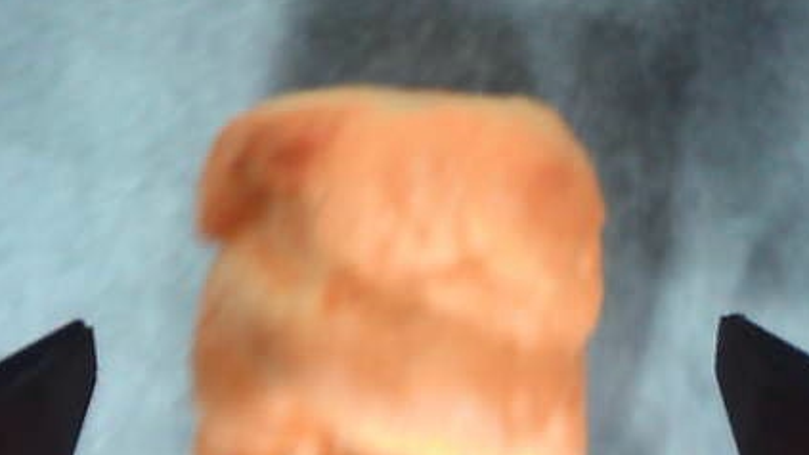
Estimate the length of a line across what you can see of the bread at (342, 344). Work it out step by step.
Physical size ≈ 5.1 cm
Edge pixels: (194, 340), (586, 352)
Size in the image = √((586 − 194)² + (352 − 340)²) = 392 px
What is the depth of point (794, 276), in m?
0.14
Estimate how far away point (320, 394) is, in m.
0.10
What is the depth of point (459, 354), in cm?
10.0
